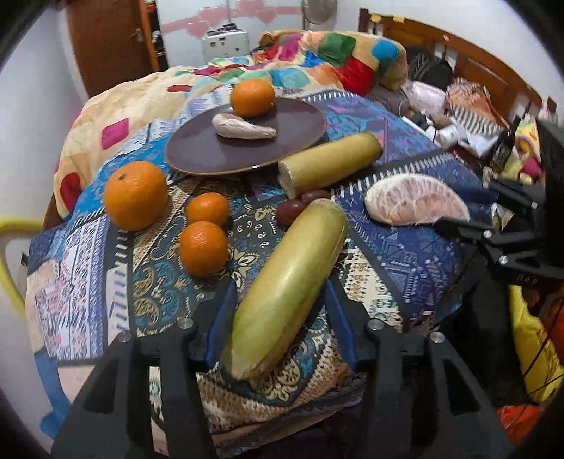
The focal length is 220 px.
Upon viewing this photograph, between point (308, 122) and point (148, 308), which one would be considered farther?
point (308, 122)

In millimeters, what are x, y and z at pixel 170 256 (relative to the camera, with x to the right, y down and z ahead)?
(-91, 24, 157)

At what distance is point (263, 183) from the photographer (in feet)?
0.654

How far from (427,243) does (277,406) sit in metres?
0.161

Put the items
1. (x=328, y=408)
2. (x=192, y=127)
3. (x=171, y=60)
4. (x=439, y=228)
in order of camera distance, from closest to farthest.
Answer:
(x=439, y=228), (x=328, y=408), (x=192, y=127), (x=171, y=60)

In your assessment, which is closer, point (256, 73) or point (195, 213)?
point (195, 213)

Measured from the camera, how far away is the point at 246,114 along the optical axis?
26.3 cm

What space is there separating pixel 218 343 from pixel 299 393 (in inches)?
2.68

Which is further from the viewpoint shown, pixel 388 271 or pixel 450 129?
pixel 450 129

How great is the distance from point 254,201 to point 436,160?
0.233 meters

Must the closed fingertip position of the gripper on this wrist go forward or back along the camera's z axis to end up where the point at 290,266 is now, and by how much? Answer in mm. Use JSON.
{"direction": "back", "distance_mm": 19}

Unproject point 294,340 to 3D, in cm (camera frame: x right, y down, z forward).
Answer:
(0.7, 6.6, 11.4)

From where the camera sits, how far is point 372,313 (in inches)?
4.67

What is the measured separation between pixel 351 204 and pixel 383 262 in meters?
0.059

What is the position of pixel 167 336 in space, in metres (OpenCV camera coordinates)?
(-0.042, 0.040, 0.064)

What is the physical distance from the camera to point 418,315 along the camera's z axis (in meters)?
0.121

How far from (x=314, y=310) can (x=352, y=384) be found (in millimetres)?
158

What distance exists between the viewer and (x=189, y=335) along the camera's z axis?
6.7 centimetres

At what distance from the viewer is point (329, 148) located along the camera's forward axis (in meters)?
0.176

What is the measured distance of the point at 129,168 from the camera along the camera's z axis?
155 millimetres

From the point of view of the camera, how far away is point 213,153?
0.745 feet

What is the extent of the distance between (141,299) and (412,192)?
0.236 meters

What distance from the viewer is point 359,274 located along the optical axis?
0.450 feet

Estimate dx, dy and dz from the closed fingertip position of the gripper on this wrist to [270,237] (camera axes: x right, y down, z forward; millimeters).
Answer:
(-9, -28, 32)

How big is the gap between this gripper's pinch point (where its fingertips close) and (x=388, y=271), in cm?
7.4

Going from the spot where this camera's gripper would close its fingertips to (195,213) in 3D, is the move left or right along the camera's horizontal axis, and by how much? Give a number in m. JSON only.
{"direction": "left", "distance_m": 0.064}

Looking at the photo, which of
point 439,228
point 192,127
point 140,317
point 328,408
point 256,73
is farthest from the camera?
point 256,73
